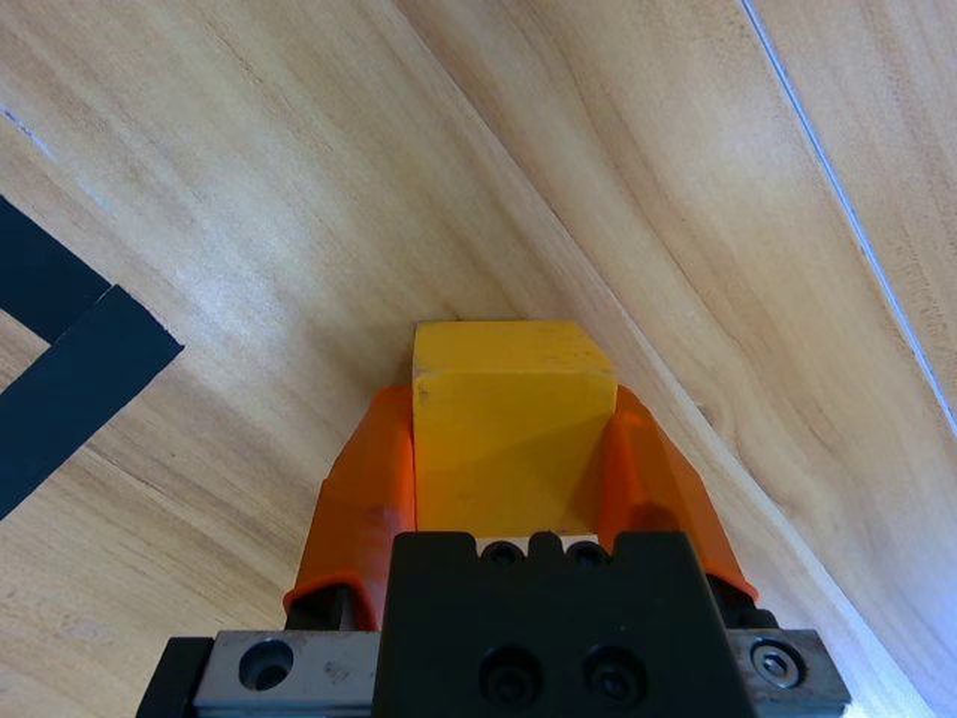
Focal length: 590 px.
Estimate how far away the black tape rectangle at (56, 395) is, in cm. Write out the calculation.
True span ≈ 2.0 cm
Endpoints: (29, 368), (93, 433)
Span in the image = √((93 - 29)² + (433 - 368)²) = 91 px
Distance from the camera = focal length · true span / span in the image = 590 · 2.0 / 91 = 13.0 cm
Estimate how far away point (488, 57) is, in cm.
13.0
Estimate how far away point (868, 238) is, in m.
0.168
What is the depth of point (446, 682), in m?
0.063
